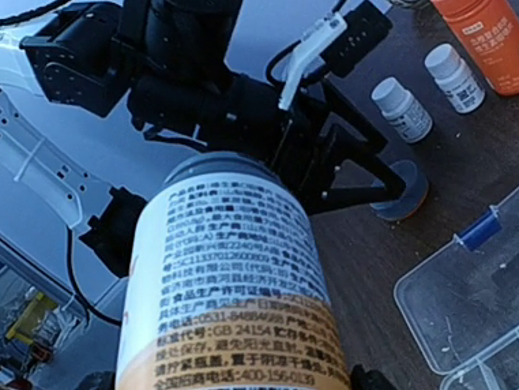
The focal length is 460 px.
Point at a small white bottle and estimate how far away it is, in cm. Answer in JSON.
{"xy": [401, 108], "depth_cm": 39.3}
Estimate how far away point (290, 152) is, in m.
0.303
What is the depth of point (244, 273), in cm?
9.0
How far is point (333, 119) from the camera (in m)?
0.587
